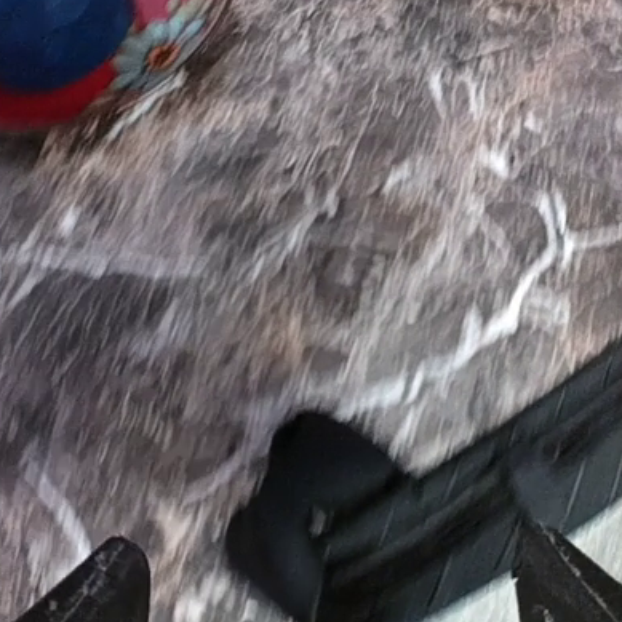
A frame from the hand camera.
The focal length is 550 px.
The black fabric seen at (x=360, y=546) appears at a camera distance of 0.186 m.
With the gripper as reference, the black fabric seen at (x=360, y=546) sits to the right.
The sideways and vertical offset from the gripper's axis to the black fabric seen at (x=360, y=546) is 0.012 m to the right and 0.080 m down.
